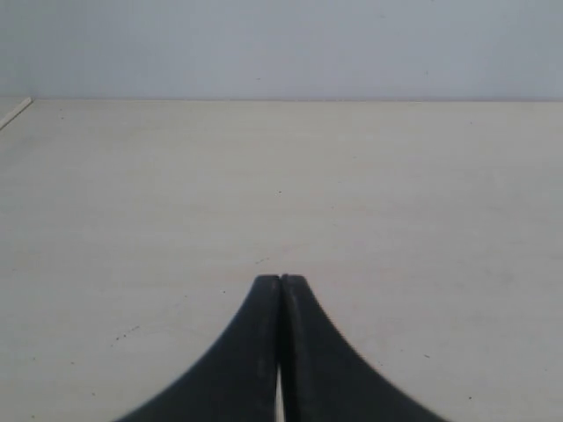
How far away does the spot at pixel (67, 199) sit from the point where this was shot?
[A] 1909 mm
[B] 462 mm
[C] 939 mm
B

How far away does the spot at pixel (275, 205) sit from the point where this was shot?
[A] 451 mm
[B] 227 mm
A

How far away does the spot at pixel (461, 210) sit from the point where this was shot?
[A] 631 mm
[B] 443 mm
B

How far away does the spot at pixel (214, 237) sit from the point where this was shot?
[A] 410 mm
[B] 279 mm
A

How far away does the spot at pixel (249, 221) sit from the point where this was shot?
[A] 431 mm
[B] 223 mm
A

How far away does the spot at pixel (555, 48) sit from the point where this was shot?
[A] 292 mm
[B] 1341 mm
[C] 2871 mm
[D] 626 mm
D

